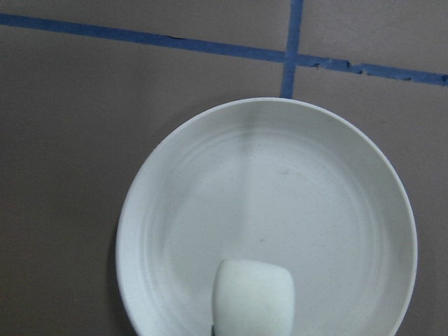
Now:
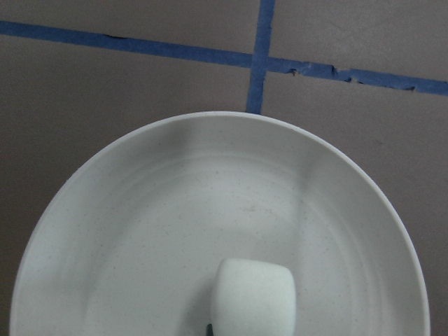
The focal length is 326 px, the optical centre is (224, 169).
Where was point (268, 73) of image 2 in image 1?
[297, 67]
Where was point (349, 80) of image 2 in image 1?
[360, 72]
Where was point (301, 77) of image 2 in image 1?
[323, 70]
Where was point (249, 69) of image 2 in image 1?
[282, 64]
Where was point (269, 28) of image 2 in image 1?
[298, 30]
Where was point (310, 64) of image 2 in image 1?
[330, 59]
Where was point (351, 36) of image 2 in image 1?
[362, 37]
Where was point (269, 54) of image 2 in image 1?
[298, 52]
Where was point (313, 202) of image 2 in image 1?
[332, 167]
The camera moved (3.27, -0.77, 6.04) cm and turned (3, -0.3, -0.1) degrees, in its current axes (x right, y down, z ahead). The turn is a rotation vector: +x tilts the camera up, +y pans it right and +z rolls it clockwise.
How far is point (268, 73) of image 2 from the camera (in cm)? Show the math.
Same point in image 1: (297, 67)
Lens distortion: small
Corrected for the turn = (297, 67) rotated by (-3, 0.3, 0.1) degrees = (298, 85)
Parallax in x = 298 - 268 = 30 px
Pixels from centre = 298 - 224 = 74 px
Depth = (focal length × move right - pixels from centre × move ahead) / parallax = (326 × 3.27 - 74 × 6.04) / 30 = (1066.02 - 446.96) / 30 = 619.06 / 30 = 20.6 cm
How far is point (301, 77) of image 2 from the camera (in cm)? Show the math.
Same point in image 1: (323, 70)
Lens distortion: small
Corrected for the turn = (323, 70) rotated by (-3, 0.3, 0.1) degrees = (324, 88)
Parallax in x = 324 - 301 = 23 px
Pixels from centre = 324 - 224 = 100 px
Depth = (focal length × move right - pixels from centre × move ahead) / parallax = (326 × 3.27 - 100 × 6.04) / 23 = (1066.02 - 604) / 23 = 462.02 / 23 = 20.1 cm
